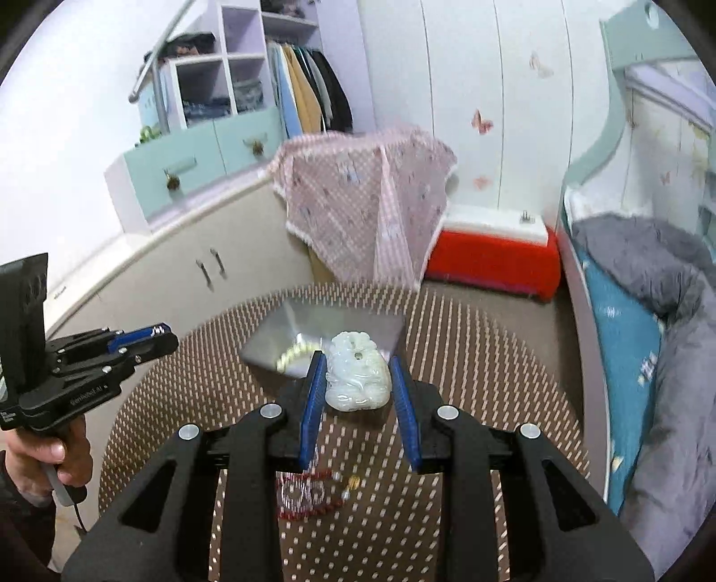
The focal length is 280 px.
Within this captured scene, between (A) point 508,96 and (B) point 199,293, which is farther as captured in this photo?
(A) point 508,96

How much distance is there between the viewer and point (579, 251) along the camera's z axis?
913 millimetres

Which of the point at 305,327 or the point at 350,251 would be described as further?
the point at 350,251

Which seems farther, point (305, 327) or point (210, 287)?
point (210, 287)

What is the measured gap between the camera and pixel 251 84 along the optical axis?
2.985 ft

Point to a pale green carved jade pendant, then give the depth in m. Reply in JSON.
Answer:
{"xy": [355, 378], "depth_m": 0.116}

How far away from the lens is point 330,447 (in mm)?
229

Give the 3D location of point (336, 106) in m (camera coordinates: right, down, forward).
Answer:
(-0.105, -0.981, 1.227)

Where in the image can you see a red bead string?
(309, 497)

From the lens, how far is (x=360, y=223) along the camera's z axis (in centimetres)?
101.4

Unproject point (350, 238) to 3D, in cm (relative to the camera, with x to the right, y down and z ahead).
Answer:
(-2.5, -20.8, 107.6)

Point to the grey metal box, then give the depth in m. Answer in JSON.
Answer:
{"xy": [286, 336], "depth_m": 0.319}

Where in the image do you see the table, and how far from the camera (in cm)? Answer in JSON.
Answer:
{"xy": [492, 340], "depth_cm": 30.0}

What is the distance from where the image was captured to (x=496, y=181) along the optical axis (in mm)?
1322

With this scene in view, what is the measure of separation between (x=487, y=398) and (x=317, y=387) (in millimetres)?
223

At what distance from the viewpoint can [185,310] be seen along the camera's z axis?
77.7 cm

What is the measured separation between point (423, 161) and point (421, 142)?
0.297 feet

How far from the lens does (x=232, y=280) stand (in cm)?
94.5

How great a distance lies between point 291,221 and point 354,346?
108.2 cm

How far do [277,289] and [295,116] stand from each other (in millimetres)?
791

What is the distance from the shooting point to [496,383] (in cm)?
25.4
